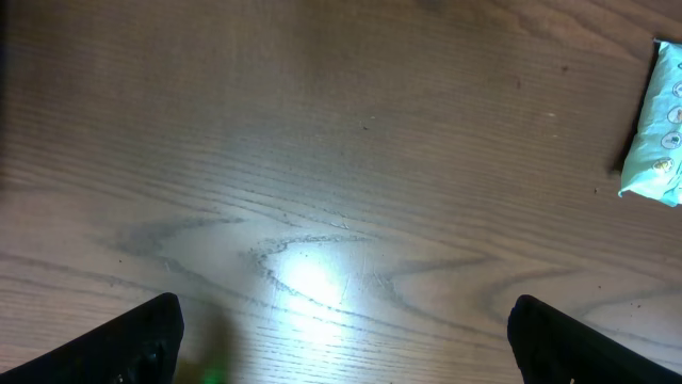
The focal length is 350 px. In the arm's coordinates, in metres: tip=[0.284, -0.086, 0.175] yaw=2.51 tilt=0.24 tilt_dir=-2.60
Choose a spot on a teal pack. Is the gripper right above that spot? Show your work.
Teal pack: at (652, 169)
Spot straight below the gripper: (320, 181)
Offset right in the image ≈ 0.260 m
Offset up in the image ≈ 0.014 m
Image right, in the arm's axes = (cos(yaw), sin(yaw)) = (cos(2.51), sin(2.51)) = (-0.807, 0.590)
Image up, in the arm's axes = (-sin(yaw), cos(yaw)) = (-0.590, -0.807)
Move = offset right × image right + offset up × image up = 0.260 × (-0.807, 0.590) + 0.014 × (-0.590, -0.807) = (-0.218, 0.142) m
New position = tip + move = (0.284, -0.086) + (-0.218, 0.142) = (0.066, 0.056) m
Distance to move = √((-0.218)² + 0.142²) = 0.260 m
Lined up (within 0.02 m)? 0.260 ≥ 0.02, so no
